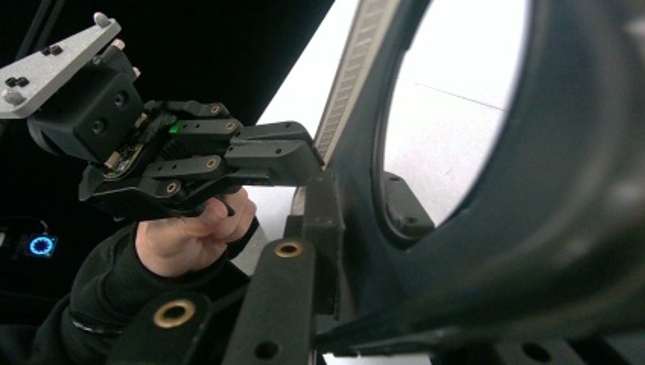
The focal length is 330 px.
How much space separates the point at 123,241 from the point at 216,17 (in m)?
0.76

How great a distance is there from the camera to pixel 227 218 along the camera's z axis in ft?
0.69

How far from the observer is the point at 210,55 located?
0.89 meters

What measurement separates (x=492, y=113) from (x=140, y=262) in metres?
0.25

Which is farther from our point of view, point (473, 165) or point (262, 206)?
point (262, 206)

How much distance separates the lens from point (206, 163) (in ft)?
0.51

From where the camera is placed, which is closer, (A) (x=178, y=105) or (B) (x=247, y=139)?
(B) (x=247, y=139)

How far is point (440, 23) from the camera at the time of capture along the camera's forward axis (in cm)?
26.9

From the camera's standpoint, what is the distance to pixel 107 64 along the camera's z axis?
176mm

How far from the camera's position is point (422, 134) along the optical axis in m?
0.24

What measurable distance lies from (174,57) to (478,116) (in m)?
0.85

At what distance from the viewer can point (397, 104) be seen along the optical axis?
27.3 centimetres

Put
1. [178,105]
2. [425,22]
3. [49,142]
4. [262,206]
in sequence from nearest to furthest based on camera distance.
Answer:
[49,142]
[178,105]
[425,22]
[262,206]

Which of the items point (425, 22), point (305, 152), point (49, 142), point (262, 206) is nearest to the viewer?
point (305, 152)

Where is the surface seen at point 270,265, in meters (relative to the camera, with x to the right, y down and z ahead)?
(-0.010, 0.016, 0.064)

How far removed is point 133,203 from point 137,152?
2.8 cm

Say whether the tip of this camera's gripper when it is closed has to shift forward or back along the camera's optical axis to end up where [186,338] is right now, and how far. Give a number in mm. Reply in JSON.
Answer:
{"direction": "back", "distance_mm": 62}

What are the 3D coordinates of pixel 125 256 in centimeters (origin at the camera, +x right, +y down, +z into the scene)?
(-14.3, 5.4, 23.9)

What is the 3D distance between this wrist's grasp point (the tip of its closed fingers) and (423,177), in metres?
0.13

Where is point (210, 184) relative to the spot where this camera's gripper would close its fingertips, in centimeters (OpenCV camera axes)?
(-6.1, -0.5, 4.2)

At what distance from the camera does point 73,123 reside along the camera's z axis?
15.7 cm

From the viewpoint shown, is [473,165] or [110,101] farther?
[473,165]

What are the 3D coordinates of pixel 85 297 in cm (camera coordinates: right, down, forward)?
(-18.9, 9.3, 26.3)

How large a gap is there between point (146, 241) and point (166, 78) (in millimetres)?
789

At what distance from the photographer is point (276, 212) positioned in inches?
13.90

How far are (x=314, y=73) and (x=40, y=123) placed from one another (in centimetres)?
30.4

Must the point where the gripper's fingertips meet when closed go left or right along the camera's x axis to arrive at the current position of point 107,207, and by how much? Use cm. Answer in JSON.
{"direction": "left", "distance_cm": 12.3}
